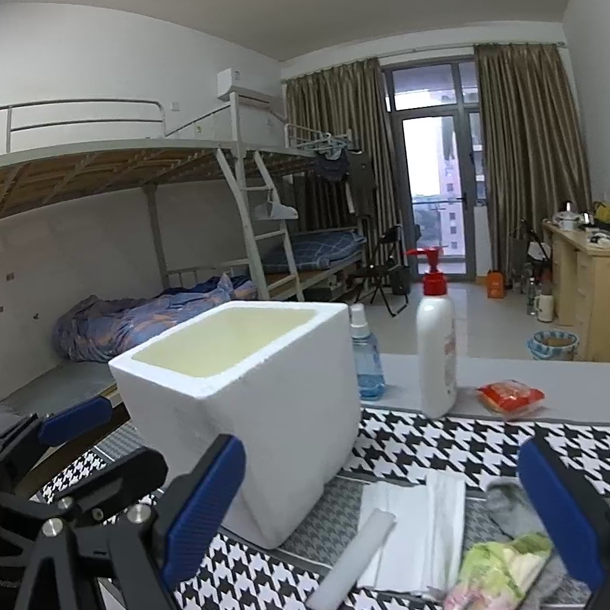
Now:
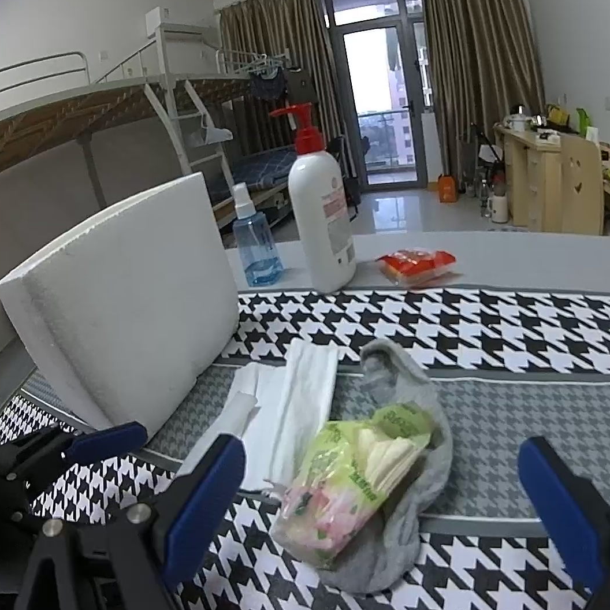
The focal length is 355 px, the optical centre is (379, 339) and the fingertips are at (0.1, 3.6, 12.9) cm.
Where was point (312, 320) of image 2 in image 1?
[425, 444]
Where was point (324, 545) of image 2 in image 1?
out of view
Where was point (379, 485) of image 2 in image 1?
[523, 587]
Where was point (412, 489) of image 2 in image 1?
[535, 588]
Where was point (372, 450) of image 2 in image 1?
[513, 563]
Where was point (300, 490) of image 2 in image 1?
[465, 593]
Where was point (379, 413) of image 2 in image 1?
[517, 537]
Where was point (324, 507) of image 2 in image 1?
[482, 604]
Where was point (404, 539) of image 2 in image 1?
out of view
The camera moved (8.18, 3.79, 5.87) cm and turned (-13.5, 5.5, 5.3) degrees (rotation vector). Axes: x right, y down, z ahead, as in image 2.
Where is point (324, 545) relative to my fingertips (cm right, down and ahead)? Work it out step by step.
In image 1: out of view, so can't triangulate
Depth ≈ 12.5 cm
Right of the camera ≈ -2.2 cm
Down from the camera ≈ 8.3 cm
Offset = (right, down, depth) - fingertips = (-2.2, 8.3, 12.5) - (0.1, 3.6, 12.9) = (-2.3, 4.7, -0.4) cm
Is that point where the fingertips would close? no
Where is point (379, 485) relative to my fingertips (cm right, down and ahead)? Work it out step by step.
In image 1: (523, 587)
Lens distortion: too large to triangulate
Depth ≈ 14.4 cm
Right of the camera ≈ 0.0 cm
Down from the camera ≈ 6.3 cm
Offset = (right, down, depth) - fingertips = (0.0, 6.3, 14.4) - (0.1, 3.6, 12.9) = (-0.1, 2.7, 1.5) cm
Is that point where the fingertips would close? no
